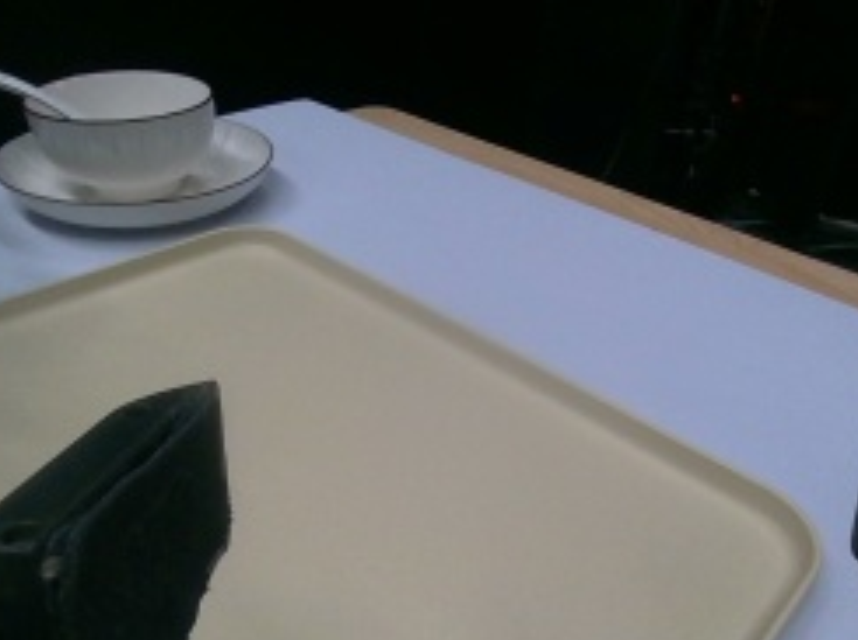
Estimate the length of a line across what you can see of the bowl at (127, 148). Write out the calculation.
Actual span ≈ 10.4 cm
Edge pixels: (33, 134), (211, 134)
Span in pixels = 211 − 33 = 178 px
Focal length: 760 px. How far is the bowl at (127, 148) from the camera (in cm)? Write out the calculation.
Distance = focal length × actual span ÷ span in pixels = 760 × 10.4 ÷ 178 = 44.4 cm
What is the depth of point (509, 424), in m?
0.346
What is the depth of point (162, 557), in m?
0.079
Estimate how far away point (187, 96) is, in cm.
51.7
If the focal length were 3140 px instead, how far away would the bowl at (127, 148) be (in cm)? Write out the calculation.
Distance = focal length × actual span ÷ span in pixels = 3140 × 10.4 ÷ 178 = 183.5 cm
